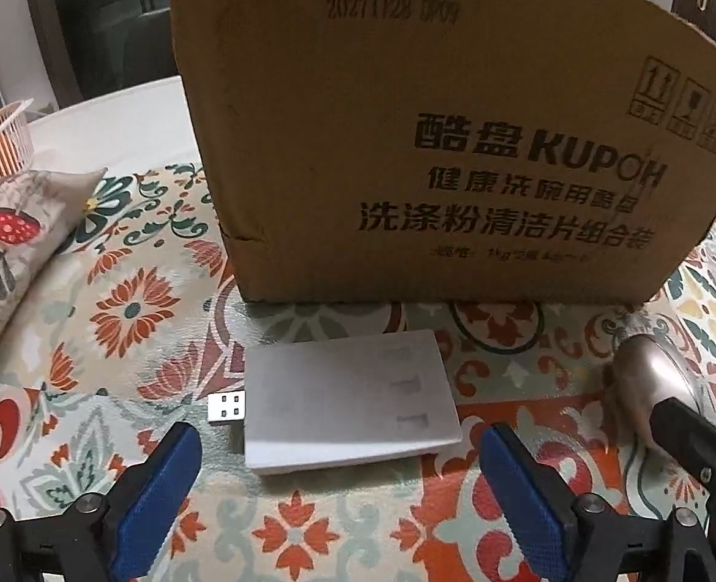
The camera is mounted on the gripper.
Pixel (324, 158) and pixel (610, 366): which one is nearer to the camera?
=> Pixel (324, 158) is the nearer one.
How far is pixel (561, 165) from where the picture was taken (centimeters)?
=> 10.8 centimetres, roughly.
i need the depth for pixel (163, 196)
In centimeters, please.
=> Approximately 23.2 centimetres.
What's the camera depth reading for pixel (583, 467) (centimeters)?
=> 12.2 centimetres, roughly.
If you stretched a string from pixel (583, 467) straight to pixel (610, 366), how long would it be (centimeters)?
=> I get 5.6 centimetres.
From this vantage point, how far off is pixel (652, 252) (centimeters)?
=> The depth is 14.1 centimetres.
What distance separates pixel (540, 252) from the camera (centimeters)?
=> Pixel (540, 252) sits about 14.4 centimetres away.
